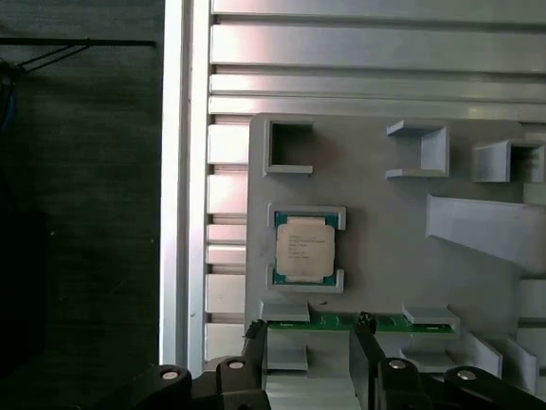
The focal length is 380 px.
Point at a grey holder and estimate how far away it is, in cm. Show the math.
Position in the image: (427, 137)
Endpoints: (417, 121), (417, 177)
Apparent size = 177 - 121 = 56 px
True size: about 3.8 cm
Distance = focal length * true size / apparent size = 380 * 3.8 / 56 = 25.8 cm
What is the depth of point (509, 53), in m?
0.298
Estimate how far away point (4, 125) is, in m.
1.103
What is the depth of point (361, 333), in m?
0.140
